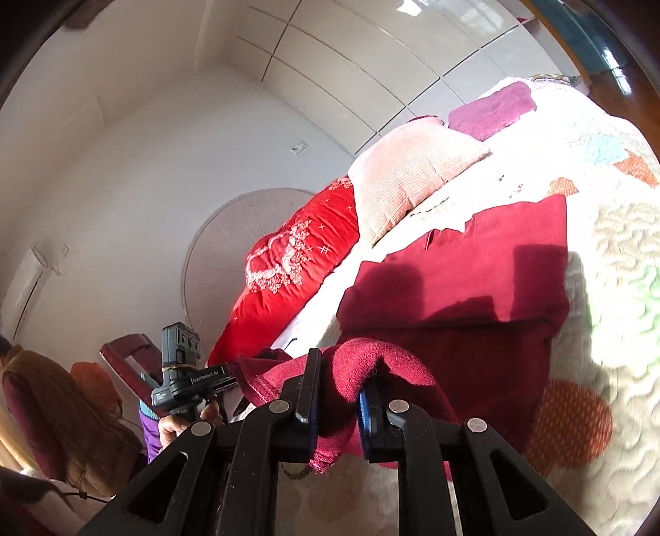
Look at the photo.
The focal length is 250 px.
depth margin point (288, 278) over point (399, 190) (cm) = 22.0
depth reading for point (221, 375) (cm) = 26.2
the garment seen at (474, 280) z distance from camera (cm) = 26.4
